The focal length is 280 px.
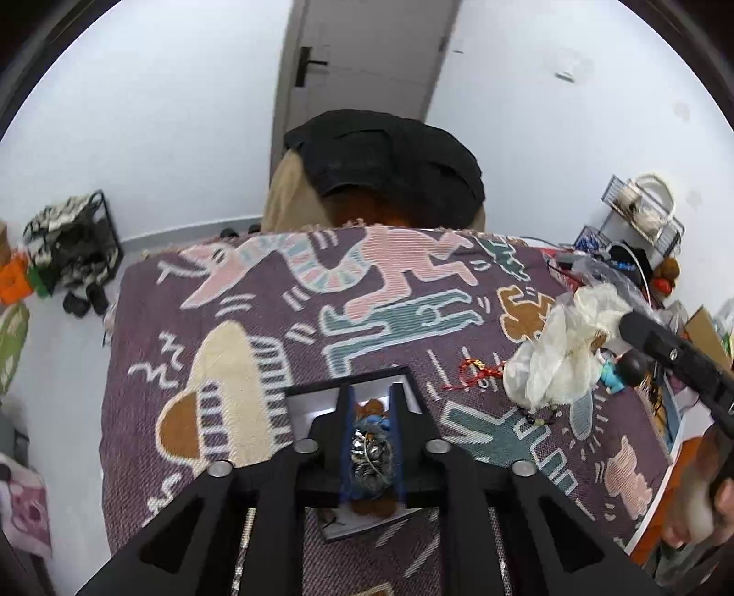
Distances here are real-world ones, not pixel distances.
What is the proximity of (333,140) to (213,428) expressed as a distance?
530mm

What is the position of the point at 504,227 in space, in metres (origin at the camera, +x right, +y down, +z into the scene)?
(0.594, -0.404, 1.100)

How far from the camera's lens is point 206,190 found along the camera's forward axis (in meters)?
1.27

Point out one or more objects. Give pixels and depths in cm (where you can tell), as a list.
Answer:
- black-rimmed box (312, 388): 20.4 cm
- dark beaded bracelet (536, 419)
- small brown bear charm (372, 407): 23.6 cm
- red cord bracelet (477, 374)
- purple patterned blanket (257, 294): 32.0 cm

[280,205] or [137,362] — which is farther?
[280,205]

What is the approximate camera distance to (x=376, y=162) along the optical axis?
1.669ft

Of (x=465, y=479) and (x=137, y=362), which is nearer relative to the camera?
(x=465, y=479)

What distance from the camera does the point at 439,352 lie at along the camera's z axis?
320mm

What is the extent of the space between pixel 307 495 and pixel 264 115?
1.57m

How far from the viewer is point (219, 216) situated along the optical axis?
1434 mm

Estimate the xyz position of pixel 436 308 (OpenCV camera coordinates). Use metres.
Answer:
(0.088, -0.013, 0.366)

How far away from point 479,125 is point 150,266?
141.2cm

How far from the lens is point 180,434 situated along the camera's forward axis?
195mm

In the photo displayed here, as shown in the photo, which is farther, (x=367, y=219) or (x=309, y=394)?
(x=367, y=219)

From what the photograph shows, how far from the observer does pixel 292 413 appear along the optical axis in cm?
19.4

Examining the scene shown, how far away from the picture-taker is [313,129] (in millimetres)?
478

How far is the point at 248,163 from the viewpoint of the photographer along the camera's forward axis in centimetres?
126.6

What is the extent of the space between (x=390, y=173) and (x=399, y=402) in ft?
1.85
